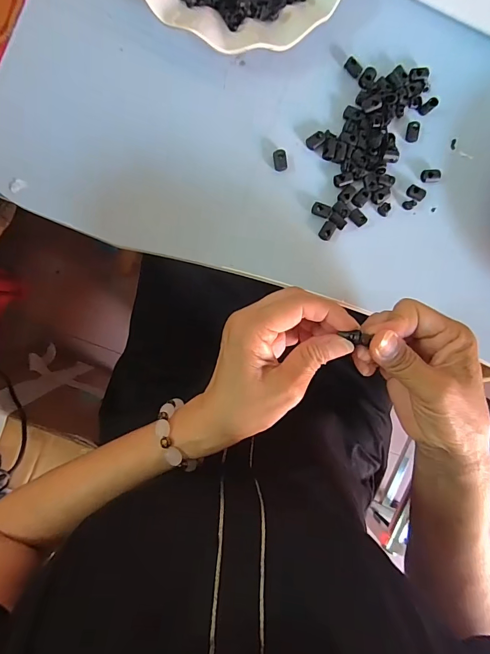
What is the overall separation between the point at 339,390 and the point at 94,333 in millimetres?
663

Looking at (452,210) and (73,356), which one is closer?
(452,210)

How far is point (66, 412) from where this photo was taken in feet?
2.288

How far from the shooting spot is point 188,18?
0.276m

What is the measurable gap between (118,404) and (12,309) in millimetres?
527

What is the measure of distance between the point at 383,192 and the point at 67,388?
632 millimetres

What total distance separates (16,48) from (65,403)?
57.6cm

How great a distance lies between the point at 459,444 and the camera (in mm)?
245

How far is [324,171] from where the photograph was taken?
1.028 feet

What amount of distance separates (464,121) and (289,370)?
28.1 cm

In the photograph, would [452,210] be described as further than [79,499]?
Yes

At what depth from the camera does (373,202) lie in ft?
1.047

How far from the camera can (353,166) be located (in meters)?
0.313

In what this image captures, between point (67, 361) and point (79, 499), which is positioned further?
point (67, 361)

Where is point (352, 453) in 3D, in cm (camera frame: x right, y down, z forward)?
(14.3, 16.8, 49.1)

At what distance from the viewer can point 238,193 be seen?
306 mm

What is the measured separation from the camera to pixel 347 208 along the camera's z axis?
0.314 meters

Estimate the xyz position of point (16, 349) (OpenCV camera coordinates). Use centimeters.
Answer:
(-53.1, 5.3, 85.7)

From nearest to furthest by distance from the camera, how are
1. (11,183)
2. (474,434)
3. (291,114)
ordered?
(474,434)
(11,183)
(291,114)

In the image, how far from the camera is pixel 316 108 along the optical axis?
1.014ft

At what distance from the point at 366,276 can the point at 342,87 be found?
0.522ft

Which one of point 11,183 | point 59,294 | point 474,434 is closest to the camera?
point 474,434

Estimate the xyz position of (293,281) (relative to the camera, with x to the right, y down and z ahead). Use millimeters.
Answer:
(42, -40, 321)
